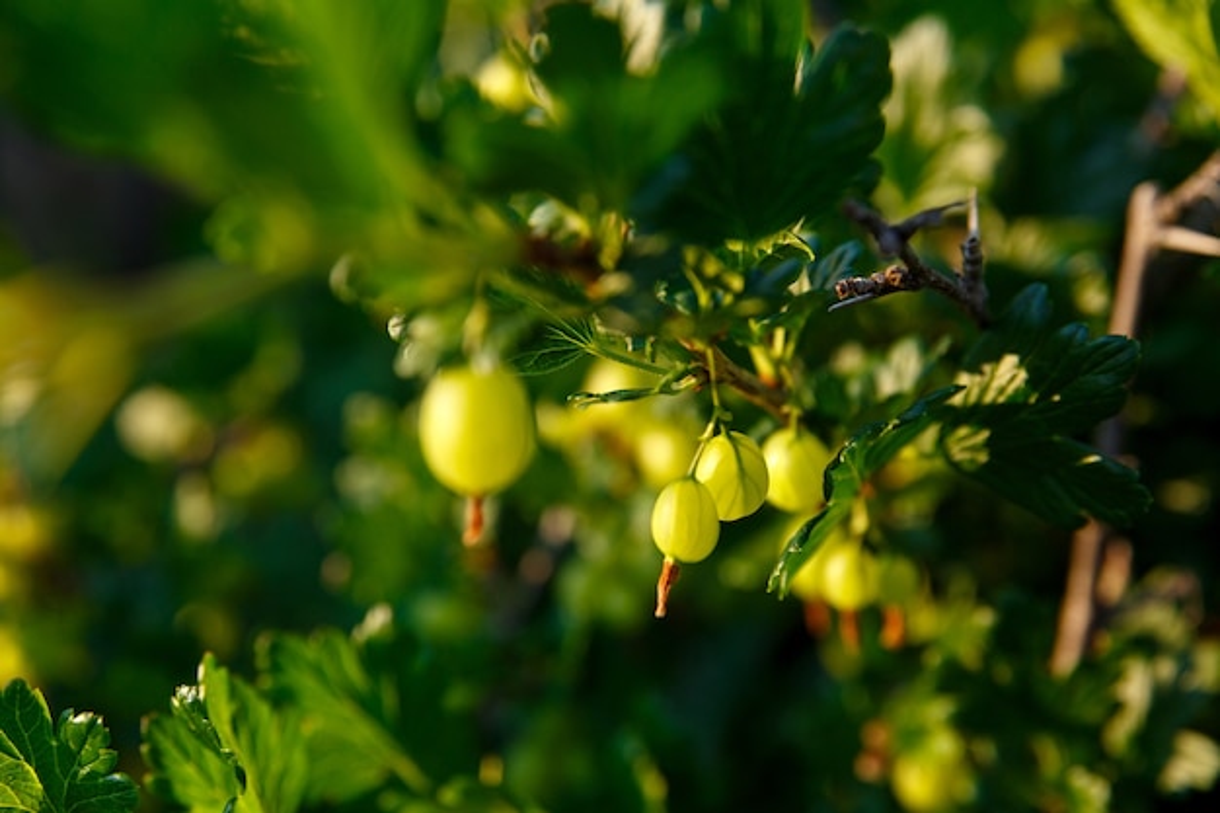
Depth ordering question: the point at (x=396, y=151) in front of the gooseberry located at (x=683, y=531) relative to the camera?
yep
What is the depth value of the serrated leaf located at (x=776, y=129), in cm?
About 24 centimeters from the camera.
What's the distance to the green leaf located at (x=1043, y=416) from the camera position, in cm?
About 25 centimeters.
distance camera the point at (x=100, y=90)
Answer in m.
Depth: 0.20 meters.
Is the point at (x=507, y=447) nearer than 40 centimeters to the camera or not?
yep
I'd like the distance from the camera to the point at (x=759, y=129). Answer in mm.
It's about 239 millimeters away.
